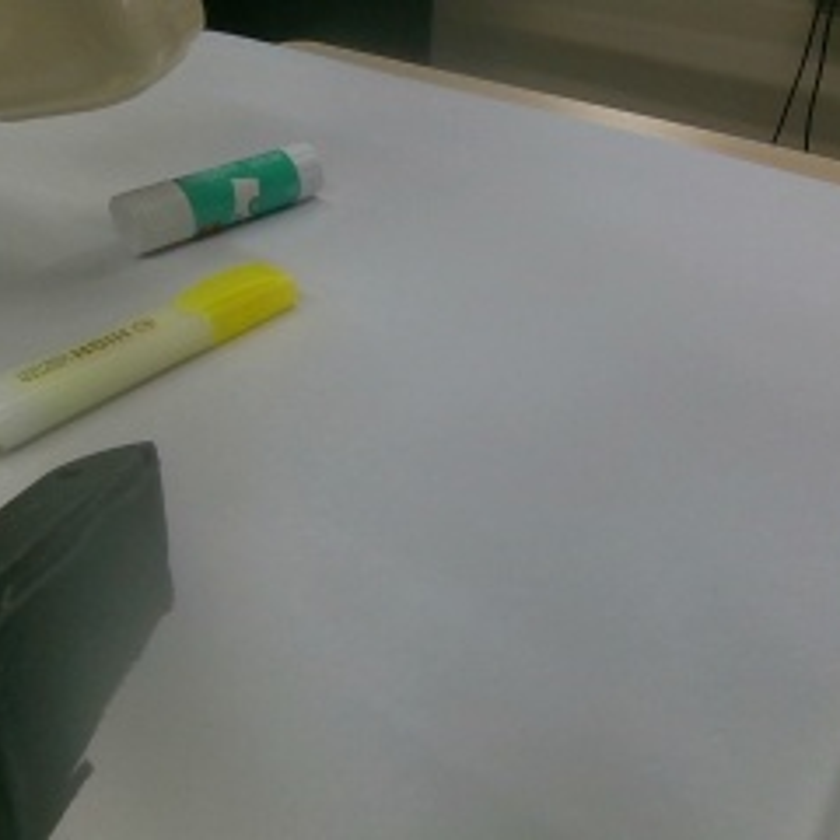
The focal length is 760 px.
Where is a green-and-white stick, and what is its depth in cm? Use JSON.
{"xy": [218, 197], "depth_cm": 32.9}
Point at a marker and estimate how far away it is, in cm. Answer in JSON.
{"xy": [124, 355], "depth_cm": 24.1}
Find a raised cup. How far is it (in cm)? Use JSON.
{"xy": [40, 50], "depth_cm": 23.6}
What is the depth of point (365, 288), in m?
0.300
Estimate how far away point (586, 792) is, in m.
0.147
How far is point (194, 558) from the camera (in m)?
0.192
